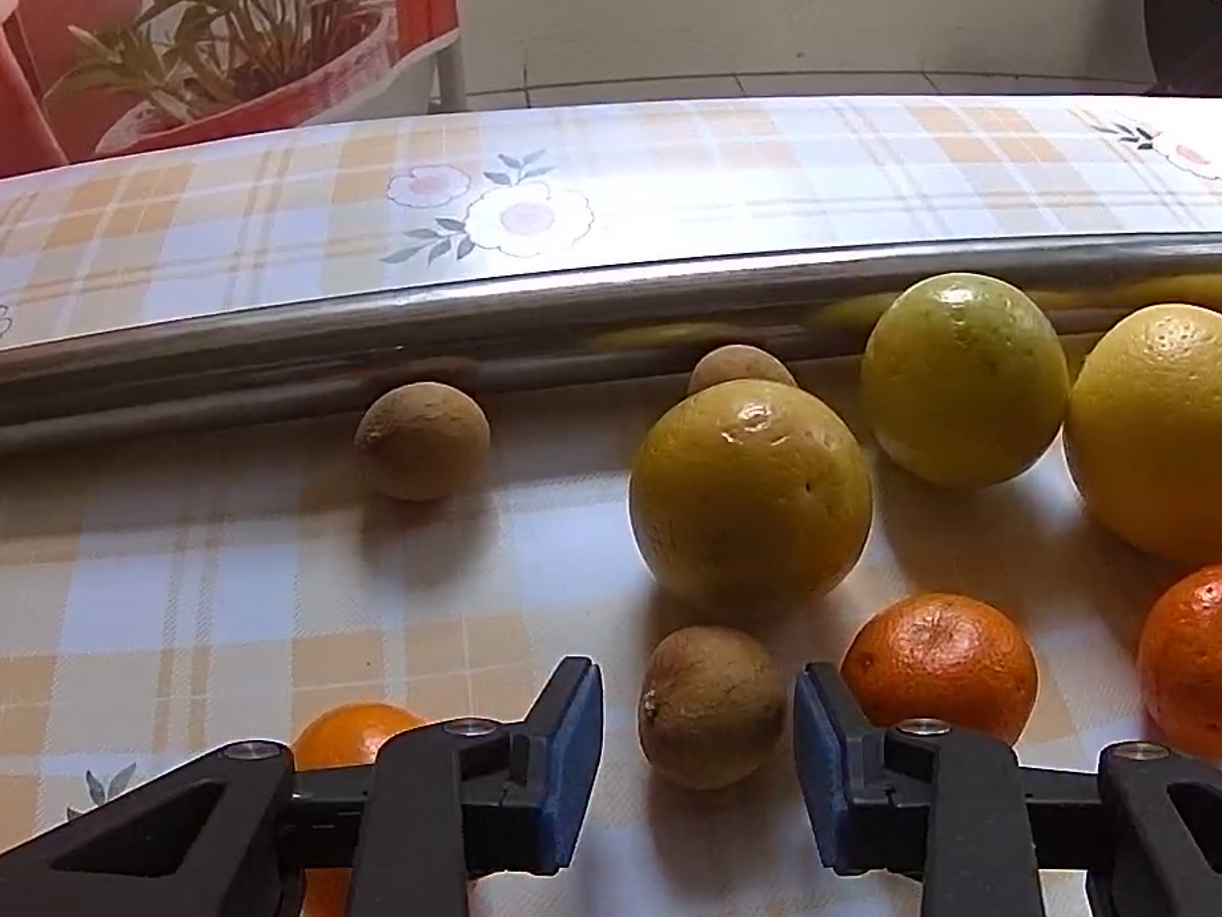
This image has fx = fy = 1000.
The breadth of the small brown fruit seen at (426,433) is about three centimetres.
From the lens, the small brown fruit seen at (426,433) is about twenty centimetres away.
In this image, the depth of the long metal pipe is roughly twenty-three centimetres.
